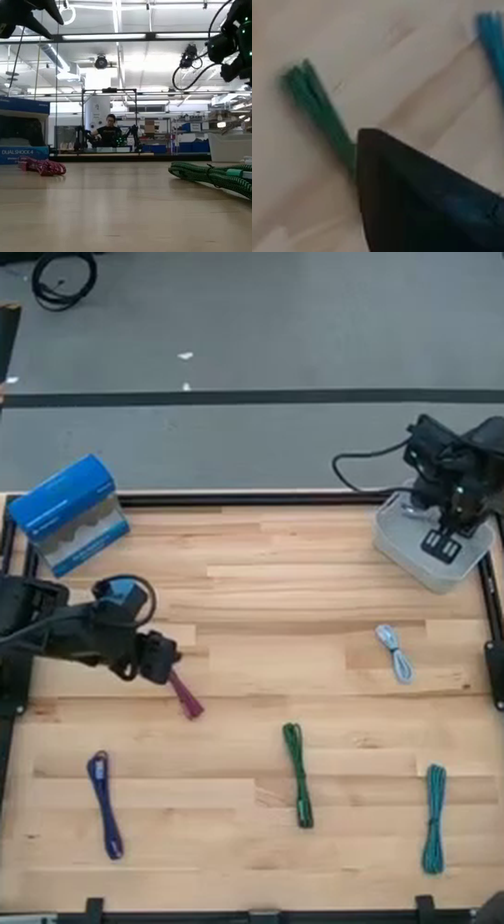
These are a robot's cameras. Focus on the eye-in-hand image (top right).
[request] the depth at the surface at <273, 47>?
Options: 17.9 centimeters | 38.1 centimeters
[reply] 38.1 centimeters
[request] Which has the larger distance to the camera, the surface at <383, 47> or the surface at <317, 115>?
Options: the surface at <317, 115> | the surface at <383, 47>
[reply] the surface at <383, 47>
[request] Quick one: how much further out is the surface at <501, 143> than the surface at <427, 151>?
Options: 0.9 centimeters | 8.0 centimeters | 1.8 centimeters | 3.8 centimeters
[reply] 8.0 centimeters
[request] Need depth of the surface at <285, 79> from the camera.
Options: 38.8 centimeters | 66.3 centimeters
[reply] 38.8 centimeters
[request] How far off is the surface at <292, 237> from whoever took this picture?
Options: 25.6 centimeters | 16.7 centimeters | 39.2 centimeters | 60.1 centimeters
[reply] 39.2 centimeters
